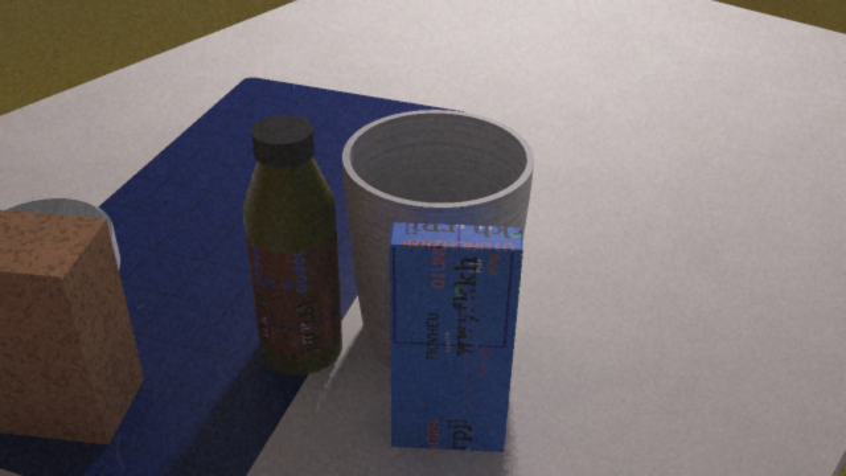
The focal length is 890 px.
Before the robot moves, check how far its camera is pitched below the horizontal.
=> About 36°
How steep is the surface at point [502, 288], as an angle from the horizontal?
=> About 90°
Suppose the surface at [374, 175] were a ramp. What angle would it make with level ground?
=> About 88°
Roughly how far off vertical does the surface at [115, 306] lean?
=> About 0°
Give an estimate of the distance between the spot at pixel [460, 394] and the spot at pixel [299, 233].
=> About 112 mm
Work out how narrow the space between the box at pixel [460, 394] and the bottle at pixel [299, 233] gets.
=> About 56 mm
